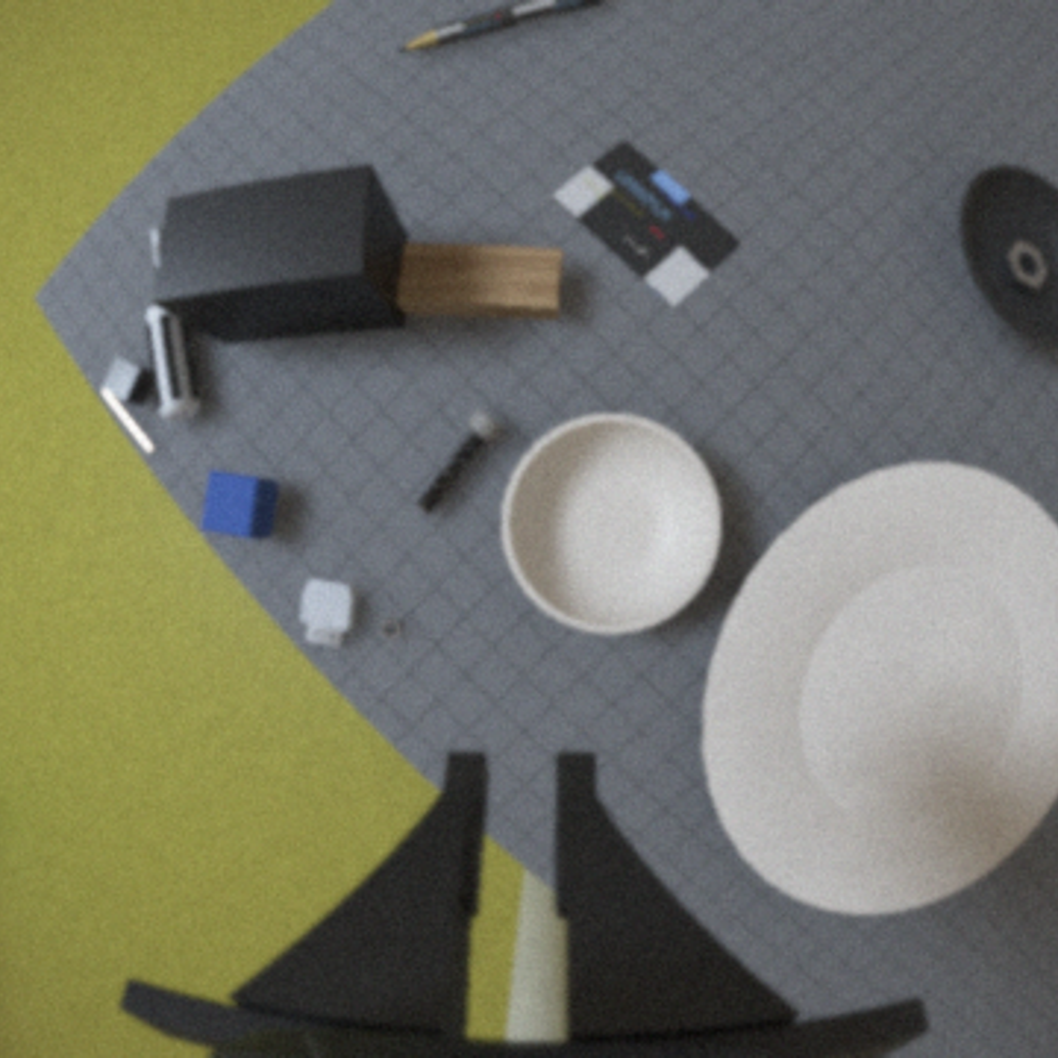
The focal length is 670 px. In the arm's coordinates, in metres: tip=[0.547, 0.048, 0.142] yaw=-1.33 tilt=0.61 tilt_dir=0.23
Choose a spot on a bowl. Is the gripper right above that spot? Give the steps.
Bowl: at (609, 524)
Where the gripper would land if lowered straight down: (547, 620)
Offset right in the picture ≈ 0.030 m
Offset up in the picture ≈ 0.045 m
Picture right, in the arm's axes = (cos(yaw), sin(yaw)) = (cos(-1.33), sin(-1.33)) = (0.238, -0.971)
Picture up, in the arm's axes = (-sin(yaw), cos(yaw)) = (0.971, 0.238)
Move = offset right × picture right + offset up × picture up = 0.030 × (0.238, -0.971) + 0.045 × (0.971, 0.238) = (0.051, -0.018) m
Goal = tip + move = (0.547, 0.048) + (0.051, -0.018) = (0.598, 0.030) m
Distance to move = √(0.051² + (-0.018)²) = 0.054 m
Lined up (within 0.02 m)? 0.054 ≥ 0.02, so no
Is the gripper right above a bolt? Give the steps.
Bolt: at (459, 459)
Where the gripper would land if lowered straight down: (547, 620)
Offset right in the picture ≈ -0.039 m
Offset up in the picture ≈ 0.076 m
Picture right, in the arm's axes = (cos(yaw), sin(yaw)) = (cos(-1.33), sin(-1.33)) = (0.238, -0.971)
Picture up, in the arm's axes = (-sin(yaw), cos(yaw)) = (0.971, 0.238)
Move = offset right × picture right + offset up × picture up = -0.039 × (0.238, -0.971) + 0.076 × (0.971, 0.238) = (0.065, 0.056) m
Goal = tip + move = (0.547, 0.048) + (0.065, 0.056) = (0.612, 0.104) m
Distance to move = √(0.065² + 0.056²) = 0.086 m
Lined up (within 0.02 m)? 0.086 ≥ 0.02, so no
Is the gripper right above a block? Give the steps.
Block: at (239, 504)
Where the gripper would land if lowered straight down: (547, 620)
Offset right in the picture ≈ -0.144 m
Offset up in the picture ≈ 0.057 m
Picture right, in the arm's axes = (cos(yaw), sin(yaw)) = (cos(-1.33), sin(-1.33)) = (0.238, -0.971)
Picture up, in the arm's axes = (-sin(yaw), cos(yaw)) = (0.971, 0.238)
Move = offset right × picture right + offset up × picture up = -0.144 × (0.238, -0.971) + 0.057 × (0.971, 0.238) = (0.021, 0.153) m
Goal = tip + move = (0.547, 0.048) + (0.021, 0.153) = (0.568, 0.201) m
Distance to move = √(0.021² + 0.153²) = 0.154 m
Lined up (within 0.02 m)? 0.154 ≥ 0.02, so no
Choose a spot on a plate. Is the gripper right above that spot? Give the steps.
Plate: at (900, 689)
Where the gripper would land if lowered straight down: (547, 620)
Offset right in the picture ≈ 0.182 m
Offset up in the picture ≈ -0.042 m
Picture right, in the arm's axes = (cos(yaw), sin(yaw)) = (cos(-1.33), sin(-1.33)) = (0.238, -0.971)
Picture up, in the arm's axes = (-sin(yaw), cos(yaw)) = (0.971, 0.238)
Move = offset right × picture right + offset up × picture up = 0.182 × (0.238, -0.971) + (-0.042) × (0.971, 0.238) = (0.003, -0.187) m
Goal = tip + move = (0.547, 0.048) + (0.003, -0.187) = (0.550, -0.139) m
Distance to move = √(0.003² + (-0.187)²) = 0.187 m
Lined up (within 0.02 m)? 0.187 ≥ 0.02, so no
